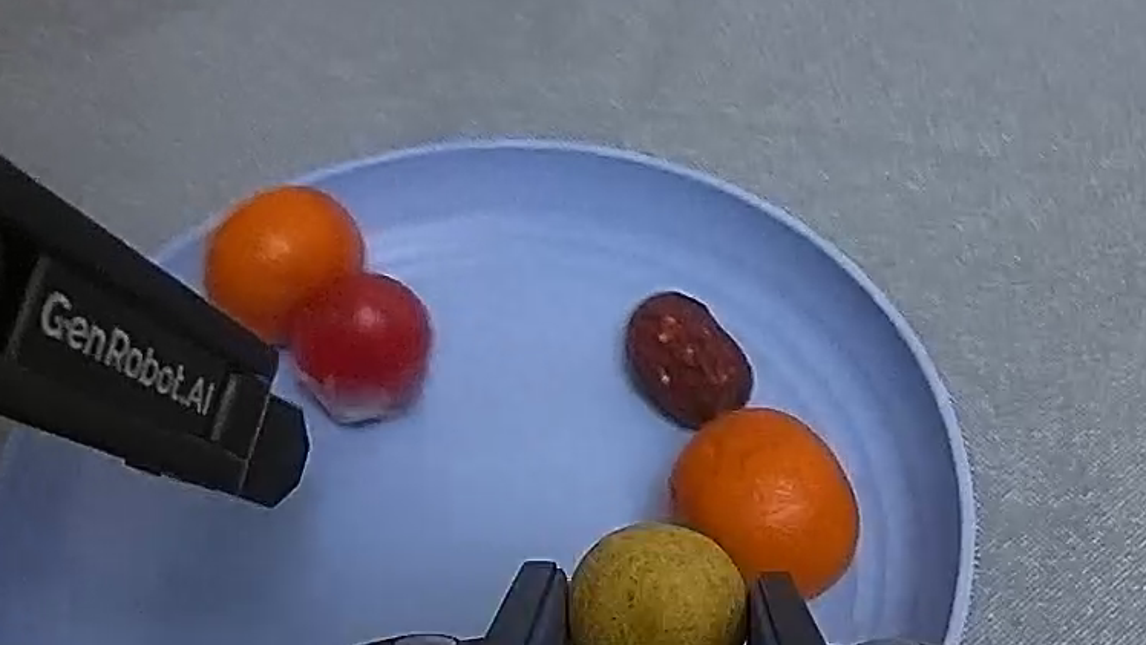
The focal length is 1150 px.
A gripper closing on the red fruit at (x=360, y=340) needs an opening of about 3.0 cm.
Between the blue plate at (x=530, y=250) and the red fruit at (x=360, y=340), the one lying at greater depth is the blue plate.
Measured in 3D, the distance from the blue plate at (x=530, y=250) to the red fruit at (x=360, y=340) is 5.6 cm.
